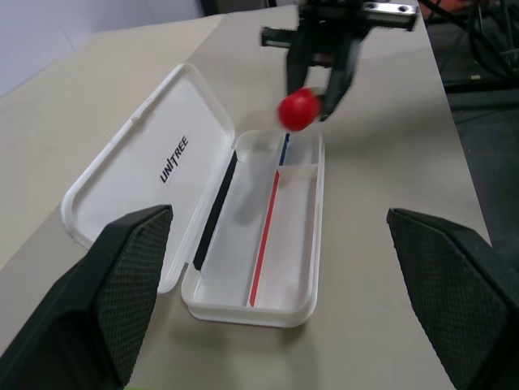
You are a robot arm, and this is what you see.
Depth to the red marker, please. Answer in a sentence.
The distance from the camera to the red marker comes out to 208 millimetres.

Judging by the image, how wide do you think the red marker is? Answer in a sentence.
The real width of the red marker is roughly 29 millimetres.

